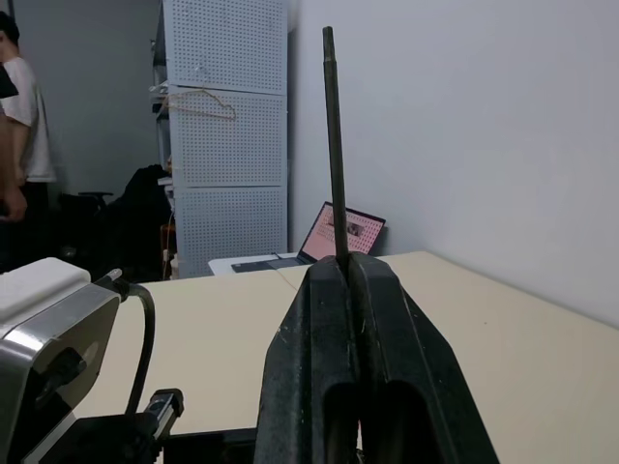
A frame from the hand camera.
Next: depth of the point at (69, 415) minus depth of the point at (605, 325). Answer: -43.7 centimeters
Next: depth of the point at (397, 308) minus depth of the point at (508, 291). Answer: -61.8 centimeters
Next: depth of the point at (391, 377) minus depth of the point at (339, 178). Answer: -3.7 centimeters
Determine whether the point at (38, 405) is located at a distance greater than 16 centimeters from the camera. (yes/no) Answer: no
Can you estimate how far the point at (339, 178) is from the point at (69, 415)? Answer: 13.1 centimeters
